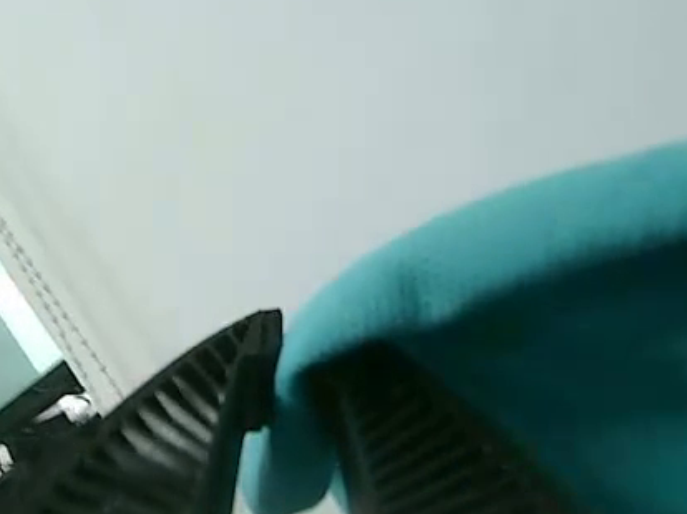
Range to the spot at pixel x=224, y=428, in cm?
Approximately 10.4 cm.
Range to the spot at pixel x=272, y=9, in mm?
About 580 mm from the camera.
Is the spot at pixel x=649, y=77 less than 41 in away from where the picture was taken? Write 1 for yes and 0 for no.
1
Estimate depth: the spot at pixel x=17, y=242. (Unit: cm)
Roughly 65.7 cm from the viewpoint.
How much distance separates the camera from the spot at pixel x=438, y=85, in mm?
About 555 mm from the camera.
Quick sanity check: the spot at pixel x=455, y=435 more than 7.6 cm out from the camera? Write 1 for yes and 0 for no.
1
